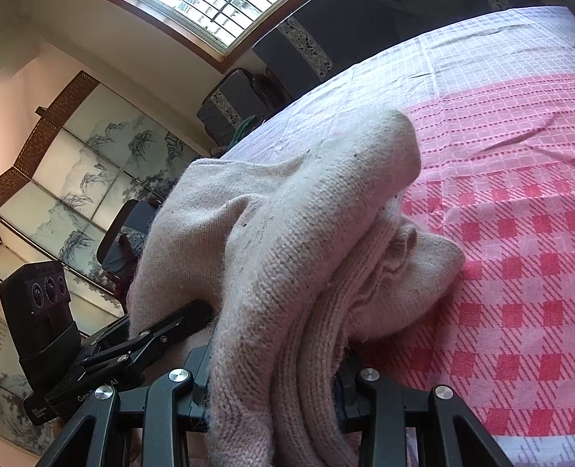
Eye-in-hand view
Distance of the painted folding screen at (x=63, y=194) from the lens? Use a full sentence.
As far as I can tell, the painted folding screen at (x=63, y=194) is 1.45 meters from the camera.
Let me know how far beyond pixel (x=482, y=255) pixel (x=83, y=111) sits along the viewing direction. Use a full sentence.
From the viewpoint, pixel (x=83, y=111) is farther than pixel (x=482, y=255) by approximately 1.33 meters.
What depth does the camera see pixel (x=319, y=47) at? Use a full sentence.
The estimated depth of pixel (x=319, y=47) from the camera is 1.01 meters.
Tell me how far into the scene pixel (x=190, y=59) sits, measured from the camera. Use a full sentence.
The camera is separated from pixel (x=190, y=59) by 1.41 meters.
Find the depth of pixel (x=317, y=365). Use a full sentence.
Pixel (x=317, y=365) sits 0.07 meters from the camera.
